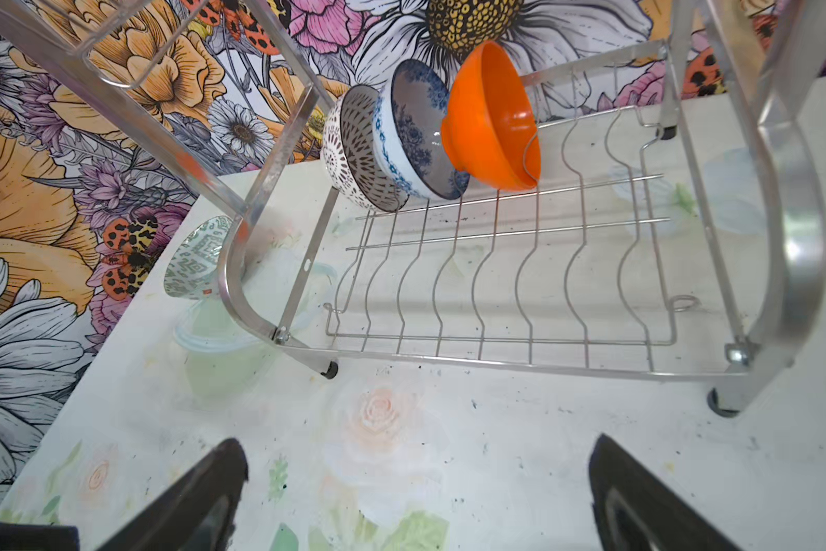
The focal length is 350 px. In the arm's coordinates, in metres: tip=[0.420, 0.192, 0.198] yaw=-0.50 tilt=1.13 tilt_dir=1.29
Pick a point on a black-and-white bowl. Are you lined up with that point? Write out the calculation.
Black-and-white bowl: pixel (353, 154)
Where the gripper would land if lowered vertically: (528, 495)
Offset right in the image ≈ -0.087 m
Offset up in the image ≈ 0.234 m
Image right, in the arm's axes = (cos(yaw), sin(yaw)) = (cos(-0.50), sin(-0.50)) = (0.878, -0.479)
Image up, in the arm's axes = (-sin(yaw), cos(yaw)) = (0.479, 0.878)
Move = offset right × image right + offset up × image up = -0.087 × (0.878, -0.479) + 0.234 × (0.479, 0.878) = (0.036, 0.247) m
New position = tip + move = (0.420, 0.192) + (0.036, 0.247) = (0.456, 0.439) m
Length of the move = √(0.036² + 0.247²) = 0.250 m
Lined up (within 0.02 m)? 0.250 ≥ 0.02, so no
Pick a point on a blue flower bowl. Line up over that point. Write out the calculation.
Blue flower bowl: pixel (417, 133)
Where the gripper would land if lowered vertically: (528, 495)
Offset right in the image ≈ -0.042 m
Offset up in the image ≈ 0.290 m
Image right, in the arm's axes = (cos(yaw), sin(yaw)) = (cos(-0.50), sin(-0.50)) = (0.878, -0.479)
Image up, in the arm's axes = (-sin(yaw), cos(yaw)) = (0.479, 0.878)
Move = offset right × image right + offset up × image up = -0.042 × (0.878, -0.479) + 0.290 × (0.479, 0.878) = (0.102, 0.275) m
New position = tip + move = (0.420, 0.192) + (0.102, 0.275) = (0.522, 0.467) m
Length of the move = √(0.102² + 0.275²) = 0.293 m
Lined up already (within 0.02 m)? 0.293 ≥ 0.02, so no
